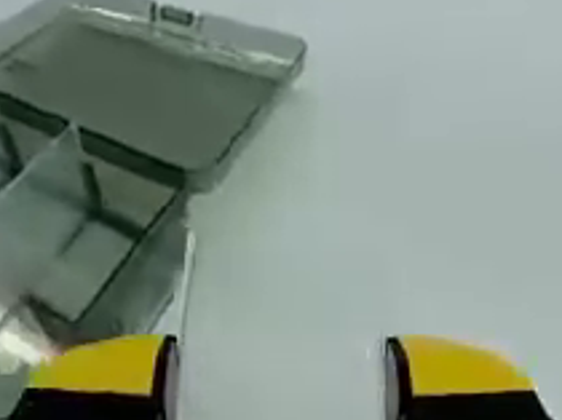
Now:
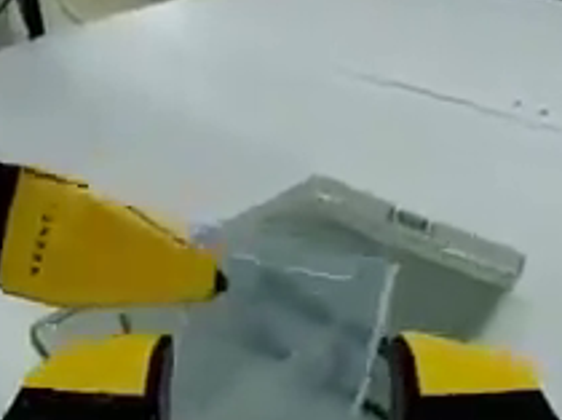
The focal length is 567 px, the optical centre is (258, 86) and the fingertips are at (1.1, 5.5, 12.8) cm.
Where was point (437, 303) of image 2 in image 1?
[204, 102]
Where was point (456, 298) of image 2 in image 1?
[226, 94]
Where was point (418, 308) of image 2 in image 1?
[182, 109]
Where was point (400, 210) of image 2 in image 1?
[162, 6]
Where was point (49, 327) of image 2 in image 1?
out of view
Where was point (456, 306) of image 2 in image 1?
[227, 104]
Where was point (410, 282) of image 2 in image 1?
[173, 82]
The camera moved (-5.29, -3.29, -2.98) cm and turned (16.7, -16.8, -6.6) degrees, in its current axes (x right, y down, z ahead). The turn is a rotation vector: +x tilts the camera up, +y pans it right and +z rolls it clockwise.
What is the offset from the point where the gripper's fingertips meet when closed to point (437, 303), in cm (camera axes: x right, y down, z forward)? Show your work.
Same point in image 1: (204, 102)
Lens distortion: too large to triangulate
Depth by eye ≈ 29.5 cm
Right of the camera ≈ 10.2 cm
Down from the camera ≈ 12.4 cm
Offset = (right, down, depth) - fingertips = (10.2, 12.4, 29.5) - (1.1, 5.5, 12.8) = (9.1, 6.9, 16.7) cm
Between the fingers? no
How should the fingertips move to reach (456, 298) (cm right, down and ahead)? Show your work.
Same point in image 1: (226, 94)
Lens distortion: too large to triangulate
Depth by eye ≈ 29.7 cm
Right of the camera ≈ 11.4 cm
Down from the camera ≈ 12.2 cm
Offset = (right, down, depth) - fingertips = (11.4, 12.2, 29.7) - (1.1, 5.5, 12.8) = (10.3, 6.7, 16.9) cm
Between the fingers? no
